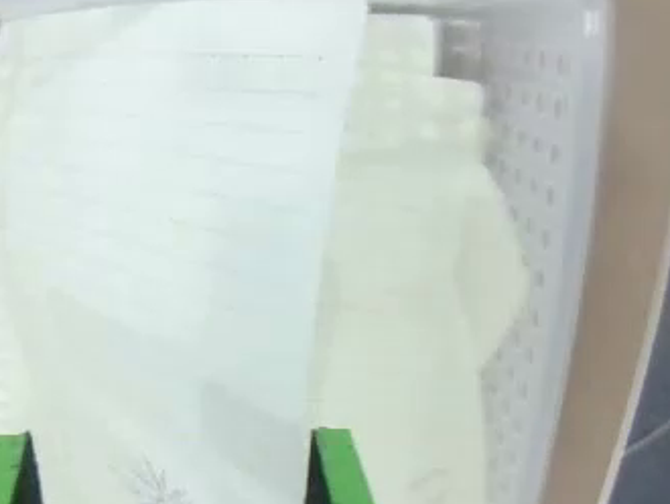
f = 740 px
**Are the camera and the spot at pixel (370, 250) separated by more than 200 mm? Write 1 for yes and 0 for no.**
1

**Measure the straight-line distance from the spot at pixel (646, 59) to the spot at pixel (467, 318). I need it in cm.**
11.7 cm.

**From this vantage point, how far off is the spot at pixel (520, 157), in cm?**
21.7 cm.

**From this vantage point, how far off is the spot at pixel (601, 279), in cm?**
27.7 cm.

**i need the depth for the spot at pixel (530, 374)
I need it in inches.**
8.3 in.

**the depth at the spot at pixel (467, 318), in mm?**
240 mm.

